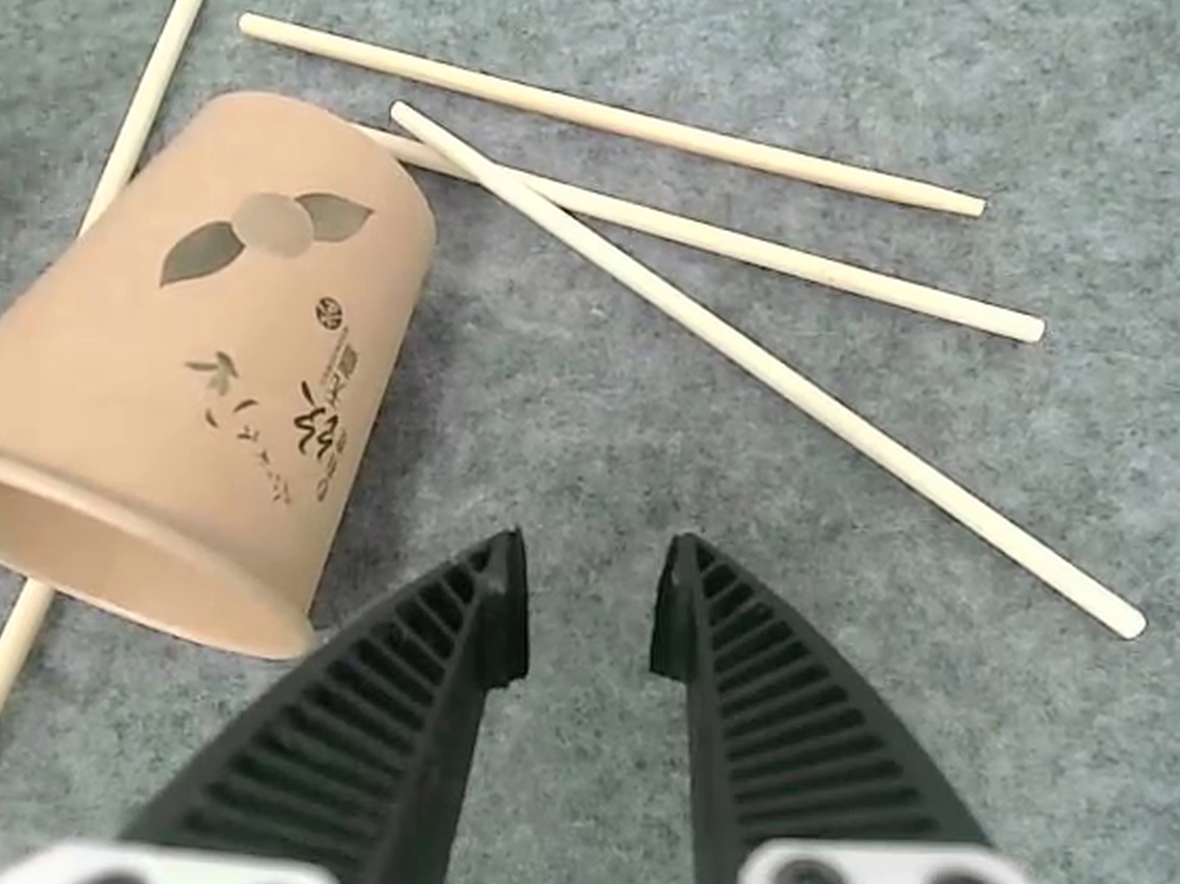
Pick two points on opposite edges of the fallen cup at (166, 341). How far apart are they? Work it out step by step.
Real size ≈ 9.7 cm
Endpoints: (86, 600), (244, 94)
Size in pixels = √((244 − 86)² + (600 − 94)²) = 530 px
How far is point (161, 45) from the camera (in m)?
0.25
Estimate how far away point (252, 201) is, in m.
0.16
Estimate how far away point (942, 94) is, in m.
0.23
